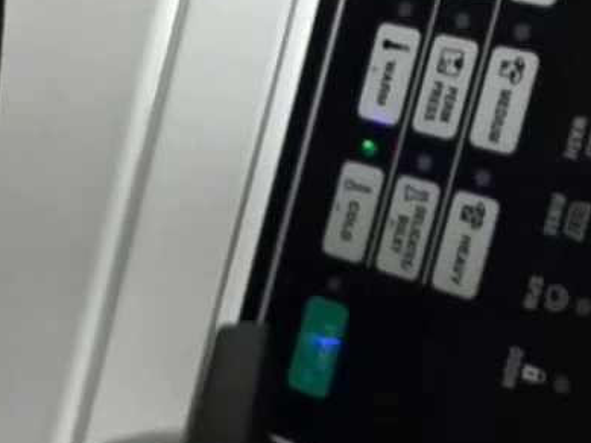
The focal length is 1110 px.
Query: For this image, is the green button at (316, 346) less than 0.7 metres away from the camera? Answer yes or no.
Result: Yes
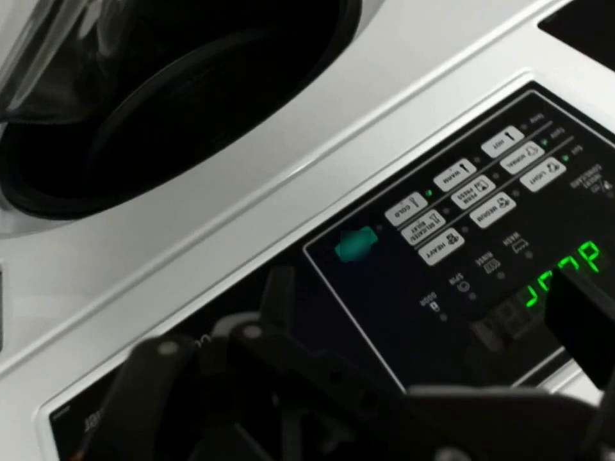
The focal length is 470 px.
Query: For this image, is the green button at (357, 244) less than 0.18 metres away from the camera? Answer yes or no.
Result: No
